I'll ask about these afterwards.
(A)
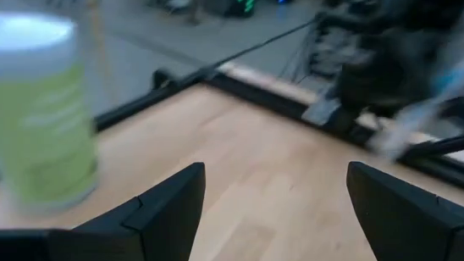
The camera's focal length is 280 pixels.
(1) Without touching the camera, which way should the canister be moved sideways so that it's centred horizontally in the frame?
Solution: right
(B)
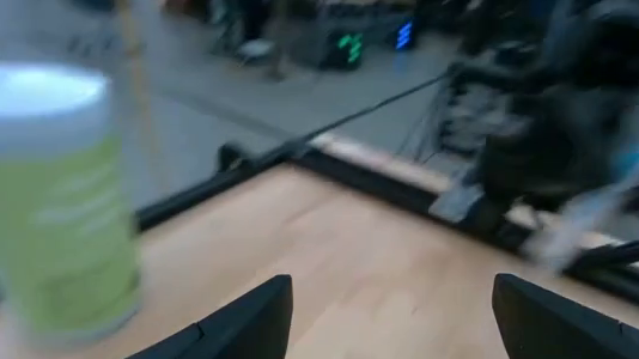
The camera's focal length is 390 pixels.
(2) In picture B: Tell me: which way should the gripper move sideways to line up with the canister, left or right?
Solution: left
